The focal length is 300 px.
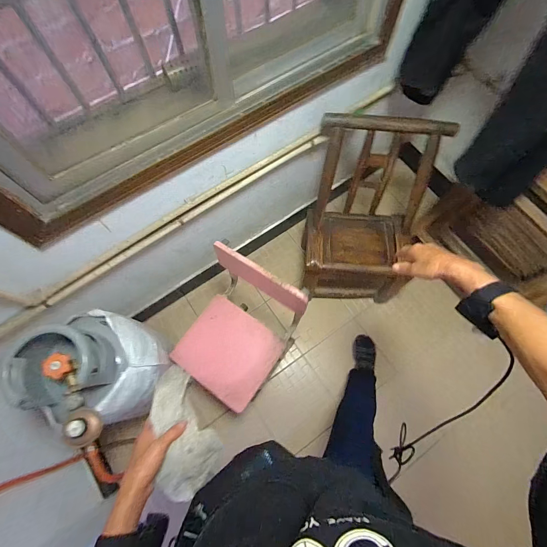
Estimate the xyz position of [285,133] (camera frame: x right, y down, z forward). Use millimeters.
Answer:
(39, -446, 970)

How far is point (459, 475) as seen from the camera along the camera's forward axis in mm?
1168

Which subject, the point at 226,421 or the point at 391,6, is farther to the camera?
the point at 226,421

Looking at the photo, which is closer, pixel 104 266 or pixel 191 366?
pixel 104 266

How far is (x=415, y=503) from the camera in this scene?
1.249 meters

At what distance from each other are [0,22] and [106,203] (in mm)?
859

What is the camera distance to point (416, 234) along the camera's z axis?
149.8 cm

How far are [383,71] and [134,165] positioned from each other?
85.0cm

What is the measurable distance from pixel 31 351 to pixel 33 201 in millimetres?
365

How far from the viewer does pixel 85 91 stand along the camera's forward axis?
128.5cm

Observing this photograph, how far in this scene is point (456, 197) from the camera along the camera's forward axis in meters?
1.433

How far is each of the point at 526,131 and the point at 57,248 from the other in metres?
1.561

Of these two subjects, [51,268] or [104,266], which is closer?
[104,266]

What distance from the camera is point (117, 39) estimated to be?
1.219 meters

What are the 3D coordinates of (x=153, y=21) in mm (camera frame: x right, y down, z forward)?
(-498, -1042, 1262)

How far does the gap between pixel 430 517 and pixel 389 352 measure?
646 mm

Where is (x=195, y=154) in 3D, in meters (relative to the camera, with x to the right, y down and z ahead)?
(-0.214, -0.328, 0.838)

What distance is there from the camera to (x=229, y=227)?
1.306 meters

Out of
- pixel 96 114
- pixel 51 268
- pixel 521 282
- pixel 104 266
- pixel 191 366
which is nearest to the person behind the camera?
pixel 96 114

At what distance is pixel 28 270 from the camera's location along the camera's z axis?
1.114m

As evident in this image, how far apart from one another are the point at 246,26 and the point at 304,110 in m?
0.272

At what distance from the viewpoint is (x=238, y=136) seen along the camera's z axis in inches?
34.27

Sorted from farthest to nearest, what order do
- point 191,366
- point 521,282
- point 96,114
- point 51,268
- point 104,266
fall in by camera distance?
point 521,282, point 51,268, point 191,366, point 104,266, point 96,114
